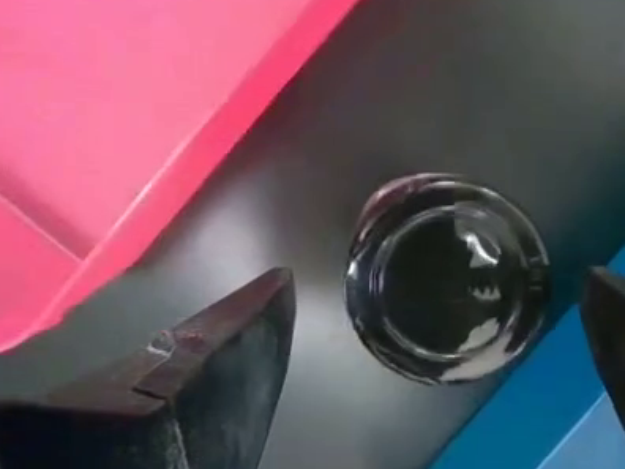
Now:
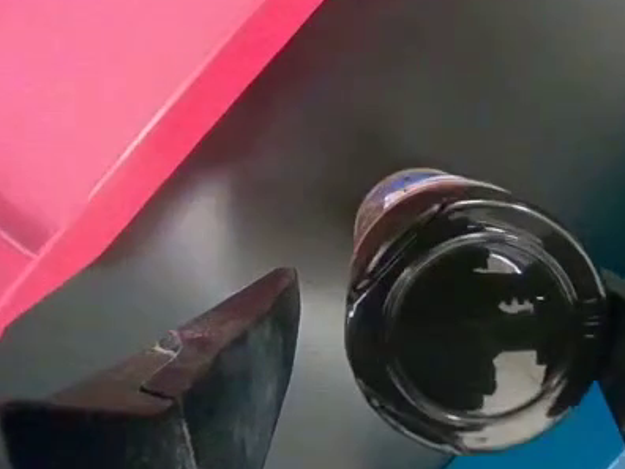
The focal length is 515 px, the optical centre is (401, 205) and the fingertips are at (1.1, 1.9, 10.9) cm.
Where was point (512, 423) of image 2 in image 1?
[479, 360]
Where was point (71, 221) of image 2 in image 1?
[112, 232]
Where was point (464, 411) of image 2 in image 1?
[443, 352]
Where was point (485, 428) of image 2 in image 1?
[459, 365]
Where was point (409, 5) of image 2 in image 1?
[409, 34]
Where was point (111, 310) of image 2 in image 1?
[149, 306]
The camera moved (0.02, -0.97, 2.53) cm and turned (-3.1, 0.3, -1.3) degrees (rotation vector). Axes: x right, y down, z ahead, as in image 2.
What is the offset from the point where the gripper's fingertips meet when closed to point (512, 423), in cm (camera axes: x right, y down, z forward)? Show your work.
In image 1: (479, 360)
Lens distortion: small
Without the rotation = (479, 360) rotated by (3.1, -0.3, 1.3) degrees = (472, 332)
Shift in y = 332 - 423 = -91 px
Pixels from centre = 332 - 205 = 127 px
Depth = (focal length * move down - pixels from centre * move ahead) / shift = (515 * (-0.97) - 127 * 2.53) / (-91) = (-499.55 - 321.31) / (-91) = -820.86 / (-91) = 9.0 cm
Right of the camera = (x - centre x) * depth / focal length = (512 - 401) * 9.0 / 515 = 1.9 cm
Down from the camera = (y - centre y) * depth / focal length = (423 - 205) * 9.0 / 515 = 3.8 cm
Offset = (right, down, depth) - fingertips = (1.9, 3.8, 9.0) - (1.1, 1.9, 10.9) = (0.8, 1.9, -1.9) cm
Between the fingers? maybe
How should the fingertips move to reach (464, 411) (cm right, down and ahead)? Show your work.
In image 1: (443, 352)
Lens distortion: small
Without the rotation = (443, 352) rotated by (3.1, -0.3, 1.3) degrees = (437, 323)
Shift in y = 323 - 411 = -88 px
Pixels from centre = 323 - 205 = 118 px
Depth = (focal length * move down - pixels from centre * move ahead) / shift = (515 * (-0.97) - 118 * 2.53) / (-88) = (-499.55 - 298.54) / (-88) = -798.09 / (-88) = 9.1 cm
Right of the camera = (x - centre x) * depth / focal length = (464 - 401) * 9.1 / 515 = 1.1 cm
Down from the camera = (y - centre y) * depth / focal length = (411 - 205) * 9.1 / 515 = 3.6 cm
Offset = (right, down, depth) - fingertips = (1.1, 3.6, 9.1) - (1.1, 1.9, 10.9) = (0.0, 1.7, -1.8) cm
Between the fingers? maybe
